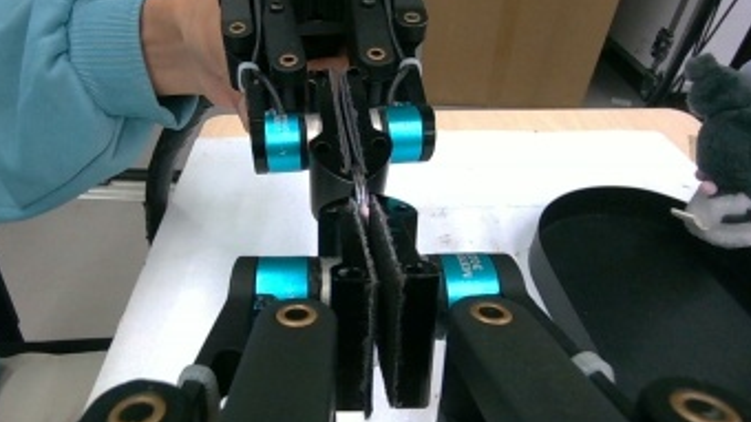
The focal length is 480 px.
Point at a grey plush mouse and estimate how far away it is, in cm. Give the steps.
Location: (738, 140)
Edge pixels: (724, 246), (738, 72)
Size in pixels = sqrt((738 - 724)^2 + (246 - 72)^2) = 175 px
Real size ≈ 11.2 cm
Distance from the camera = focal length * real size / size in pixels = 480 * 11.2 / 175 = 30.7 cm
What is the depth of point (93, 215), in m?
1.494
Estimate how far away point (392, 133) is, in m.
0.144
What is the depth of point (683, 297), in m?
0.334
